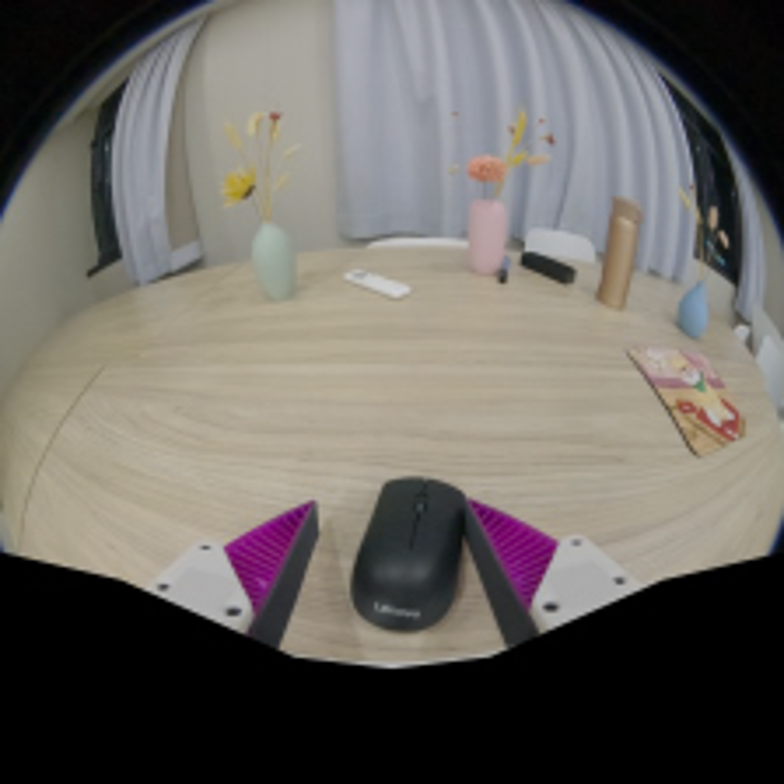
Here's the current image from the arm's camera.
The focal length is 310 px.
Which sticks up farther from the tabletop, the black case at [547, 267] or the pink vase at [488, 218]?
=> the pink vase
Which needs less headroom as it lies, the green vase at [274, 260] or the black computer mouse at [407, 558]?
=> the black computer mouse
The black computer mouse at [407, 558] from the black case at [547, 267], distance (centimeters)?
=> approx. 61.0 centimetres
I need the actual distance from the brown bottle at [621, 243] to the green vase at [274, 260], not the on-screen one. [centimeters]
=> approx. 58.9 centimetres
